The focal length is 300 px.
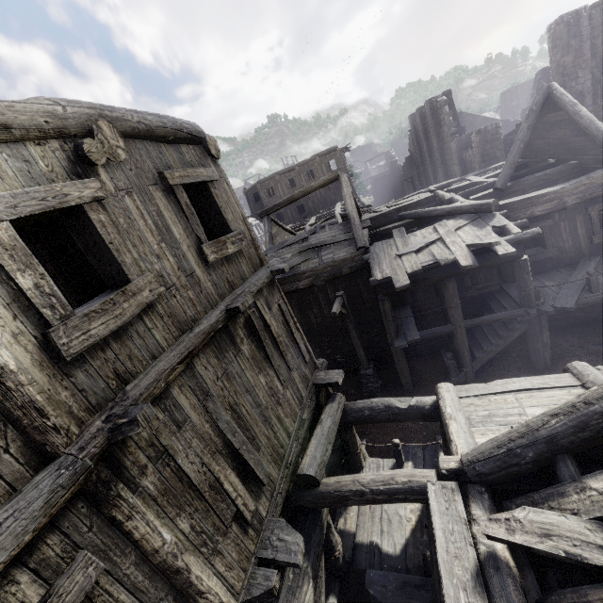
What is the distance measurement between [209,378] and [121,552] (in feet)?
6.11

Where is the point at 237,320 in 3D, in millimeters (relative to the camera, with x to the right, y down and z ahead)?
(-1044, 317, 4949)

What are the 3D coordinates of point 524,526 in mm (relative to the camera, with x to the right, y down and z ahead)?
(2165, 2184, 2930)

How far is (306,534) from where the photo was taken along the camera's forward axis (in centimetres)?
464

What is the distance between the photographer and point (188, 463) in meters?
3.38

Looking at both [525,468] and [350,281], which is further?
[350,281]

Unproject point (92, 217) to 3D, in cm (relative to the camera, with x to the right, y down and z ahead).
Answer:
(-220, -89, 317)

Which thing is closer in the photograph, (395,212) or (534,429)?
(534,429)

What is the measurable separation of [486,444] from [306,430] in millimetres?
3160

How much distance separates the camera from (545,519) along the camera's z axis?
288 centimetres

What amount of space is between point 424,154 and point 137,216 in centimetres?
3937

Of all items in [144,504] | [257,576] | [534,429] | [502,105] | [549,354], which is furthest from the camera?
[502,105]

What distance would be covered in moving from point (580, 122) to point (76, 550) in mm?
17651

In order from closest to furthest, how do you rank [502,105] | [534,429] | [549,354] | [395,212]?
[534,429]
[549,354]
[395,212]
[502,105]

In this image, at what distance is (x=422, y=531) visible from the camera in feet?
20.8

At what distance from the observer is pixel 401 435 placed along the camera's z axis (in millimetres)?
10672

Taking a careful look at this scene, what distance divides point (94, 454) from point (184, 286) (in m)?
2.17

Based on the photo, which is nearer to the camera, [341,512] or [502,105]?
[341,512]

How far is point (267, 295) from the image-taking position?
19.7 ft

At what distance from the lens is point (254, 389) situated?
4.88 meters

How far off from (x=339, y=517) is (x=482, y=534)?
392 cm

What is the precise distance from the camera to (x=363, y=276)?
13148 millimetres

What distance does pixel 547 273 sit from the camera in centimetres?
1159
